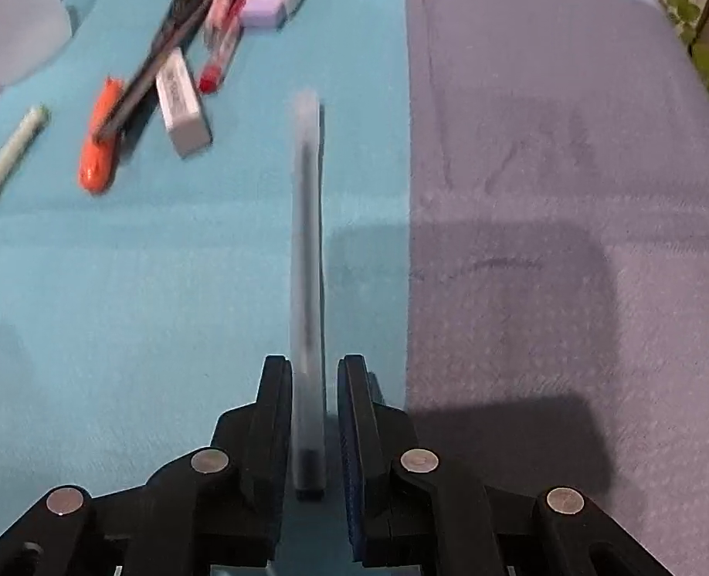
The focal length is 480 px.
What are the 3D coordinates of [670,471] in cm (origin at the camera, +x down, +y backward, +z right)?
(5.9, -11.6, 9.9)

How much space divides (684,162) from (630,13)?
10.3 cm

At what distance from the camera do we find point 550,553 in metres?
0.062

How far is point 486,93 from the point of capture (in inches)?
6.98

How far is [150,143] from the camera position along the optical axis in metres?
0.185

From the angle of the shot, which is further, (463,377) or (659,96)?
(659,96)

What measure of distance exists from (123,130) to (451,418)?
0.176 metres

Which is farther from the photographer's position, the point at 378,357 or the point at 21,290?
the point at 21,290

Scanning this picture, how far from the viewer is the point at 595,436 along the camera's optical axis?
0.124 metres

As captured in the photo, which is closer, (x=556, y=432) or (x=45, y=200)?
(x=556, y=432)

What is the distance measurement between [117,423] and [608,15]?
0.287m

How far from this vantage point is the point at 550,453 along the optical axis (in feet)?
0.409

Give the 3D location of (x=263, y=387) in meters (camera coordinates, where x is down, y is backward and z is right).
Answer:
(0.023, -0.104, -0.020)

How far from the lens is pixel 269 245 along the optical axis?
0.523ft

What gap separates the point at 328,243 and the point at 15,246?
14.1cm

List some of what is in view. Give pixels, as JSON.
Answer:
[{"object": "clear pen", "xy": [307, 260]}]

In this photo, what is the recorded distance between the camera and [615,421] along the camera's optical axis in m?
0.125

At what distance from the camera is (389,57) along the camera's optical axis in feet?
0.625
